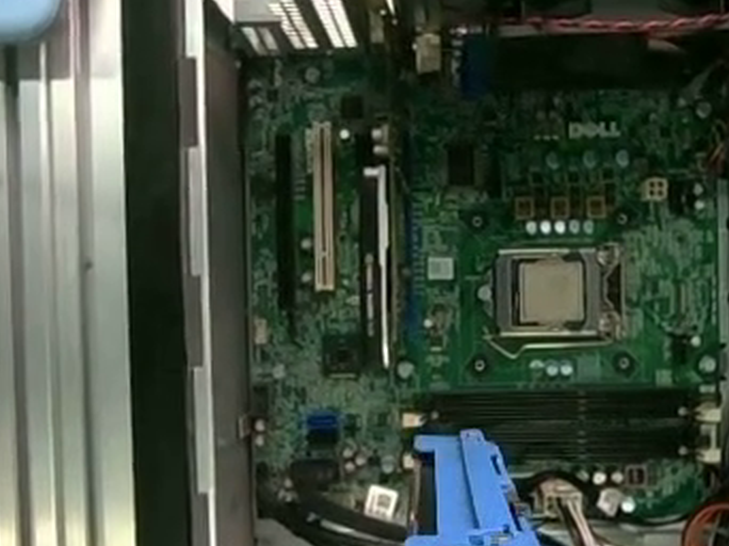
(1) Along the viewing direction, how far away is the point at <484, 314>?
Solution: The depth is 0.434 m.
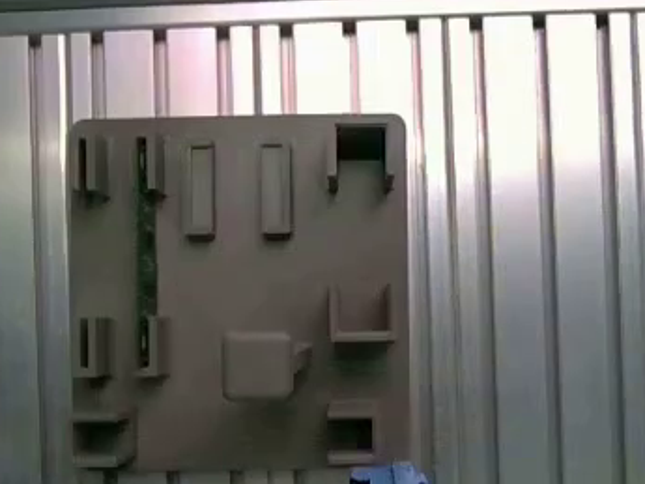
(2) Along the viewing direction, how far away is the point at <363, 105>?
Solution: The depth is 0.474 m.
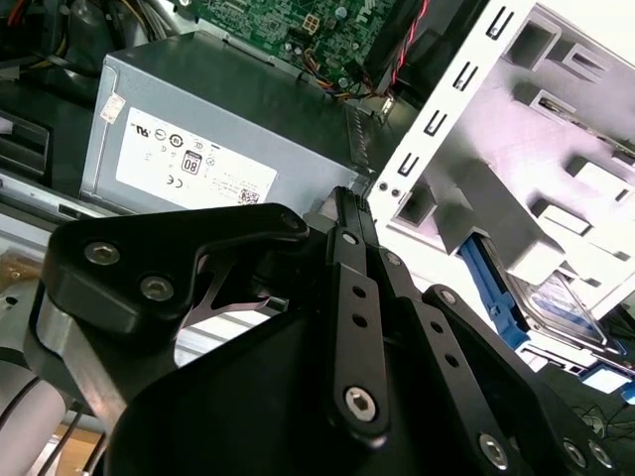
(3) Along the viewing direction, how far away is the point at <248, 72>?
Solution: The depth is 0.264 m.
